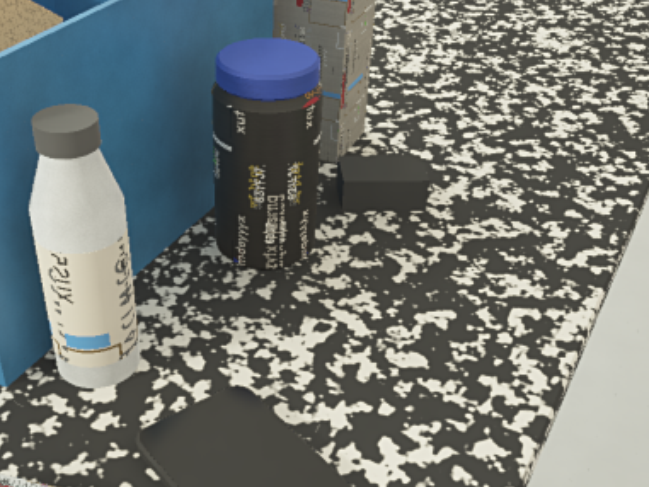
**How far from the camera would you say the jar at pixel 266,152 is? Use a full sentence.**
The jar at pixel 266,152 is at a depth of 49.5 centimetres.

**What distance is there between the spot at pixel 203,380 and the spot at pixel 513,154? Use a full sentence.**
The Euclidean distance from the spot at pixel 203,380 to the spot at pixel 513,154 measures 34.9 centimetres.

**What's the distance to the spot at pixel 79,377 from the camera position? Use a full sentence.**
The spot at pixel 79,377 sits 44.6 centimetres from the camera.

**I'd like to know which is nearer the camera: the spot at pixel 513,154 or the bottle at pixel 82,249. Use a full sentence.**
The spot at pixel 513,154 and the bottle at pixel 82,249 differ in depth, and the closer of them is the bottle at pixel 82,249.

